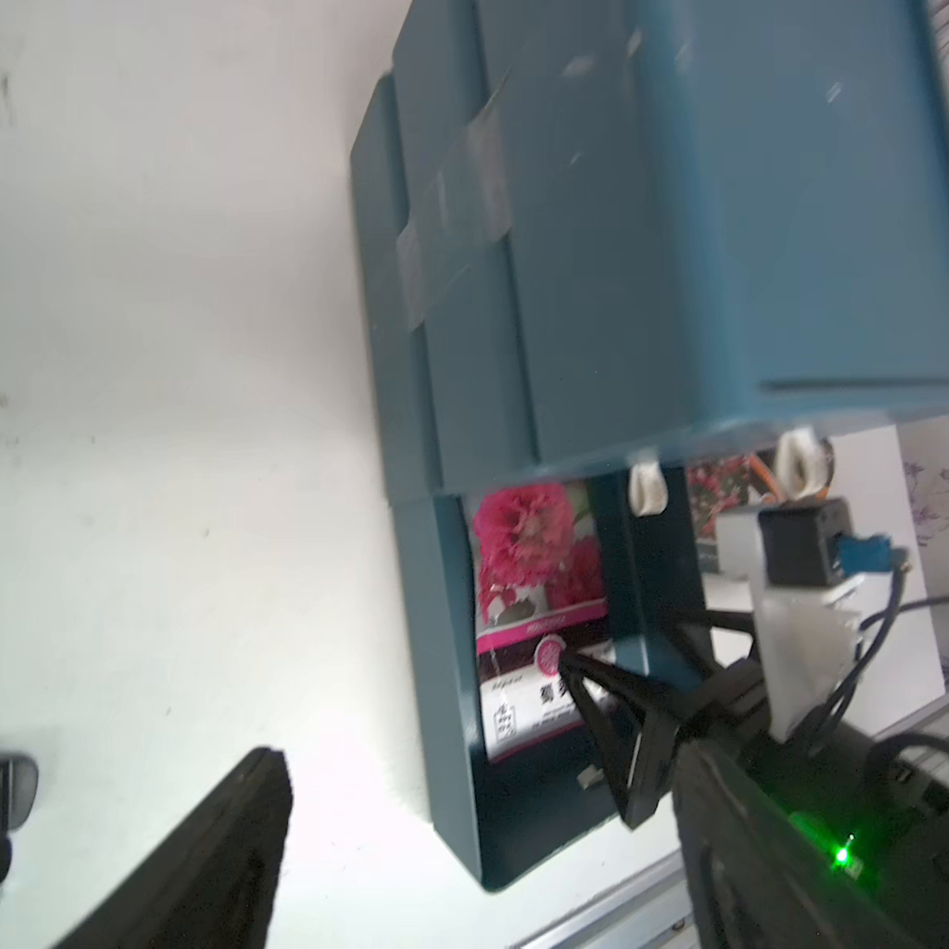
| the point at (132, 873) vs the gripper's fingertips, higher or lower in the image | lower |
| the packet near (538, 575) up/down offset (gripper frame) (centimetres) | 13 down |
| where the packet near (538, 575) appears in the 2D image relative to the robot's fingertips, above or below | above |
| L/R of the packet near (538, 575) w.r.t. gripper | right |
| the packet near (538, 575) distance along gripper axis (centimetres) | 23 |
